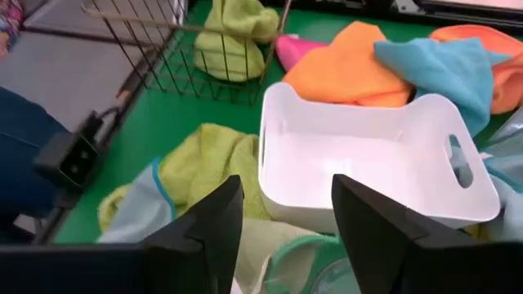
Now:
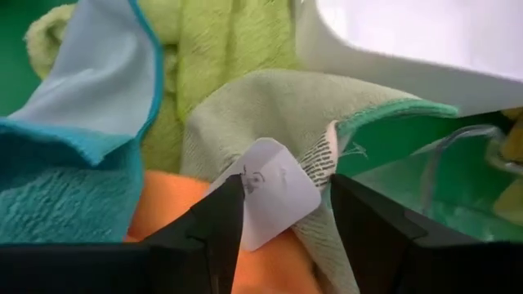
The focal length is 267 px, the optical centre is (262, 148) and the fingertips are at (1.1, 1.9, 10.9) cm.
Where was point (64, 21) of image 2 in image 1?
[121, 196]
